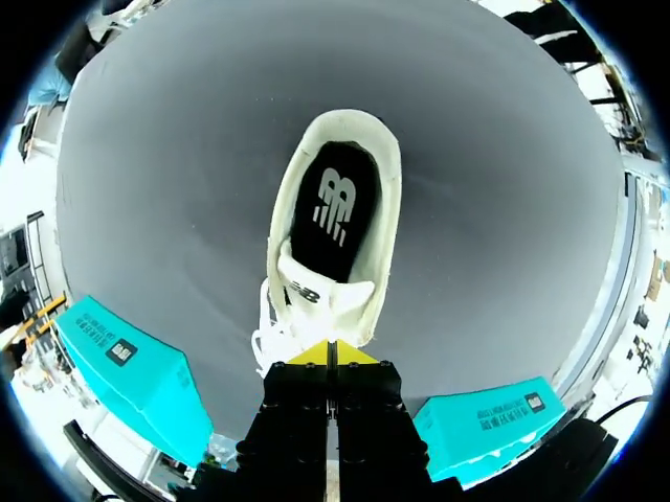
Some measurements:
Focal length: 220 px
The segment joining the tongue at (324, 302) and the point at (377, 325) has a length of 153 millimeters.
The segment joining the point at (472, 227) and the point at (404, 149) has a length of 113 millimeters.
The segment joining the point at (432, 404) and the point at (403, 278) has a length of 241 millimeters.
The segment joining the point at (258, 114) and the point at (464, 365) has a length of 425 millimeters.
